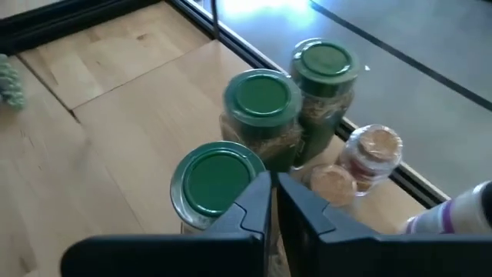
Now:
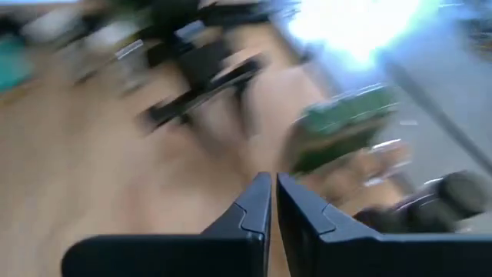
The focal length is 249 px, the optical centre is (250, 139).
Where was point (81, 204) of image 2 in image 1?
out of view
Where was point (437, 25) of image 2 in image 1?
out of view
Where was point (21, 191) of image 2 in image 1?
out of view
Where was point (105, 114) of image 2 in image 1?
out of view
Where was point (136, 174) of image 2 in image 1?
out of view
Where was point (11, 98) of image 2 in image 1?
out of view
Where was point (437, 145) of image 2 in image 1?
[405, 80]
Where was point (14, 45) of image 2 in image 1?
out of view
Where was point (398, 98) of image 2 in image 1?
[353, 45]
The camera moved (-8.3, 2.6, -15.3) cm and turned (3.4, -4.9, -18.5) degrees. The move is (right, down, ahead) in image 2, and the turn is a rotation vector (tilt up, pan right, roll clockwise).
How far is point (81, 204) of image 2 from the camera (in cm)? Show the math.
Match in image 1: out of view, so can't triangulate
Depth by eye ≈ 33.8 cm
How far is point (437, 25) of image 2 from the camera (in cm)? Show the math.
Match in image 1: out of view, so can't triangulate
Depth by eye ≈ 231.5 cm
